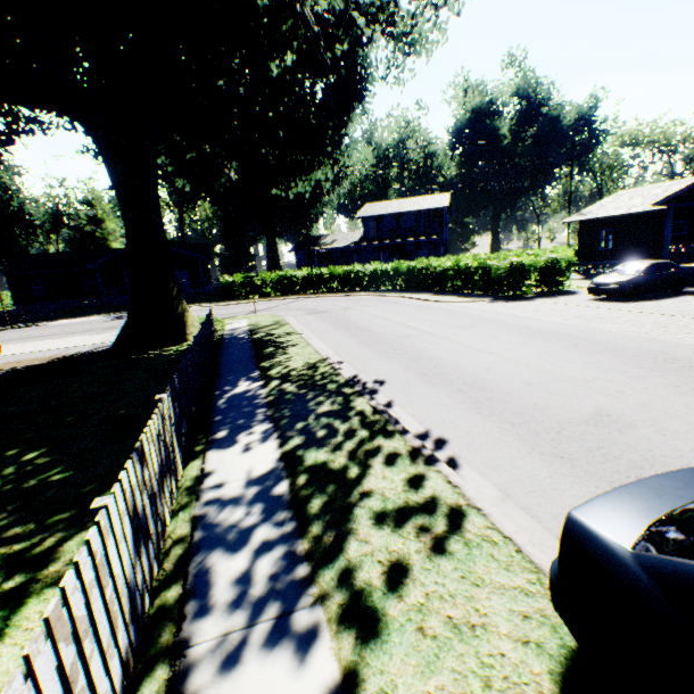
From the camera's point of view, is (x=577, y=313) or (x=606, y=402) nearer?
(x=606, y=402)

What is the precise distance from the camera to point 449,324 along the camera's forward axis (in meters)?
14.8

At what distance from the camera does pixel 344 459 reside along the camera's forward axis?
5395 mm

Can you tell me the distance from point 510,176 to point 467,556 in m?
86.4

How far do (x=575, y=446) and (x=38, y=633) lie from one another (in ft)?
19.8

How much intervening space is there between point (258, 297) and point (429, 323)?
2289 cm

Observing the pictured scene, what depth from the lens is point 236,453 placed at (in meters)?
5.86

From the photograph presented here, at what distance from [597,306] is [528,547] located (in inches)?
627

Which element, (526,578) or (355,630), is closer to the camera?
(355,630)

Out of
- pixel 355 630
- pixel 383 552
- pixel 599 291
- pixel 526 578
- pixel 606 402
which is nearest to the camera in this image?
pixel 355 630

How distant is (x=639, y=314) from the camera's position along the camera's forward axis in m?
13.5

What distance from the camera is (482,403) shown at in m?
7.13

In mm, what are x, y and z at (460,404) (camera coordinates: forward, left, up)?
(7179, -2229, -1132)

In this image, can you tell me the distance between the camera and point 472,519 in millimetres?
3973

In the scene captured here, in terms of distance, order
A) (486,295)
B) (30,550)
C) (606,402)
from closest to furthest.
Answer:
(30,550), (606,402), (486,295)

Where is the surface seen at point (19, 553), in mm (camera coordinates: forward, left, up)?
(4243, 3750, -2365)

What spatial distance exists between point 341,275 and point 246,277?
46.7 feet

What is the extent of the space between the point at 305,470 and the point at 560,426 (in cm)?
420

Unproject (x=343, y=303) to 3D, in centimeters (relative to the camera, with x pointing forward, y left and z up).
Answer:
(2510, 29, 303)

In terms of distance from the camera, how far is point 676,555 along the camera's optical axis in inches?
76.0

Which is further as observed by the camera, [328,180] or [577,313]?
[328,180]

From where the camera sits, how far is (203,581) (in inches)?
138

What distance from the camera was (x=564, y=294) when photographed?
2047 cm
